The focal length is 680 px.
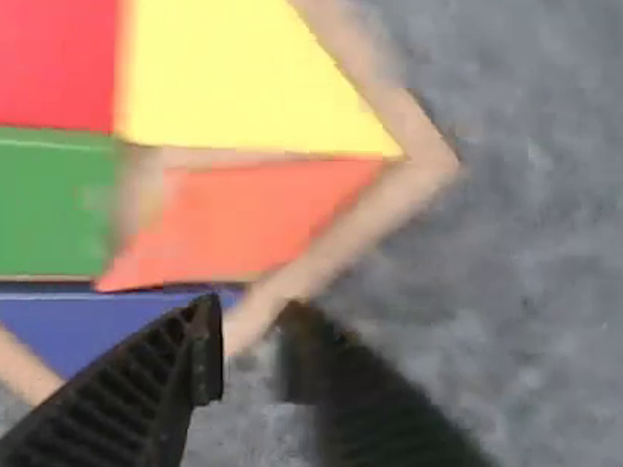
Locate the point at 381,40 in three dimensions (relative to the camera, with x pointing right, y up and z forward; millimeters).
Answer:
(17, 48, 170)

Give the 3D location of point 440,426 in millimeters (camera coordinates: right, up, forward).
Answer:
(18, -27, 100)

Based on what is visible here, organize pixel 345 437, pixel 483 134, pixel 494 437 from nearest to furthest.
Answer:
pixel 345 437 → pixel 483 134 → pixel 494 437

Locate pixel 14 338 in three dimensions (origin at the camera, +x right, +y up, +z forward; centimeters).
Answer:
(-7.5, -2.7, 17.2)

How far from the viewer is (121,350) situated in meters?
0.11

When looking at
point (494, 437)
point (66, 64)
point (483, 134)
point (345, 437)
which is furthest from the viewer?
point (494, 437)

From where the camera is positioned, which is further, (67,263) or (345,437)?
(67,263)

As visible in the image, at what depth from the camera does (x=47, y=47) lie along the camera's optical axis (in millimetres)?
150

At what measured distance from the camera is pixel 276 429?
19.9cm

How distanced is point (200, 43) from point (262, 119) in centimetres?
2.4

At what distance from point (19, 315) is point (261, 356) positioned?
64 mm

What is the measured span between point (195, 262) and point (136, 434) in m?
0.08

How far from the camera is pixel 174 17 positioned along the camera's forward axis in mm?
154

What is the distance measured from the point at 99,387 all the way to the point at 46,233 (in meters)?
0.07

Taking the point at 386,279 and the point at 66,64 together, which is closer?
the point at 66,64

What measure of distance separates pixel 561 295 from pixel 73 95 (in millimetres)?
146

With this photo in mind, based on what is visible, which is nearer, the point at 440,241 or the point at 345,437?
the point at 345,437

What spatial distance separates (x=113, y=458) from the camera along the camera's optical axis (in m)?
0.09

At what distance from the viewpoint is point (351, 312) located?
0.19 metres

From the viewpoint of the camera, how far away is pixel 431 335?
0.659 feet

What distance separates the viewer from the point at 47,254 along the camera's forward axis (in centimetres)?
16.4

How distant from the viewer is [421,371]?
204mm

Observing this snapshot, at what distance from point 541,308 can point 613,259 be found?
0.03 m
